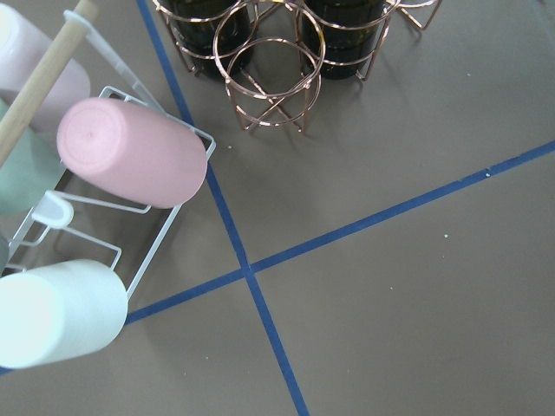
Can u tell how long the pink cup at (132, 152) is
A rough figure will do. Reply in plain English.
I'd put the pink cup at (132, 152) at 12 cm.

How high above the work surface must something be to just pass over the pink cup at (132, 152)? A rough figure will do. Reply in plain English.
Its top is 16 cm up.

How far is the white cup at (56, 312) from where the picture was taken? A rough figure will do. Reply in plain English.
About 24 cm.

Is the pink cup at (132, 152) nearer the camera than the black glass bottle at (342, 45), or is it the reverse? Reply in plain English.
Looks like the pink cup.

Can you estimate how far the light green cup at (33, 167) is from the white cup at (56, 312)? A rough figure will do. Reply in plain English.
They're about 13 cm apart.

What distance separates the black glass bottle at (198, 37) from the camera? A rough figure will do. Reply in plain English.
The camera is 36 cm from the black glass bottle at (198, 37).

